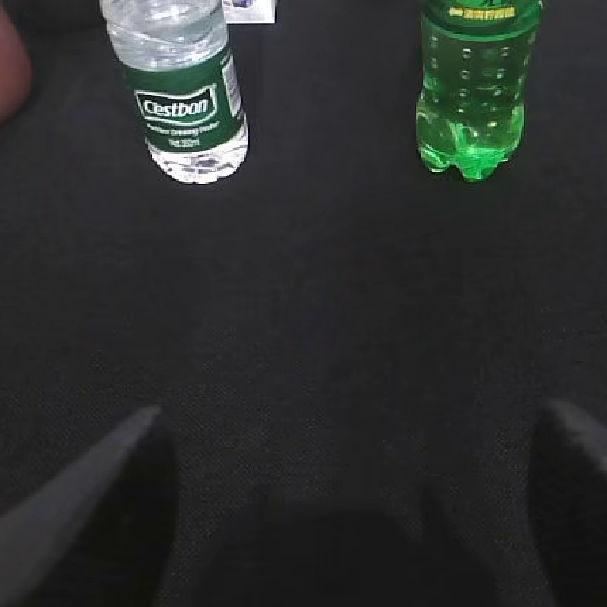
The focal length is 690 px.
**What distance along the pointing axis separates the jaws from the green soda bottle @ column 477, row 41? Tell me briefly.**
About 0.245 metres.

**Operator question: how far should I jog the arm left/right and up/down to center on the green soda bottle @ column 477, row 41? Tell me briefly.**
Shift it 0.061 metres right and 0.054 metres up.

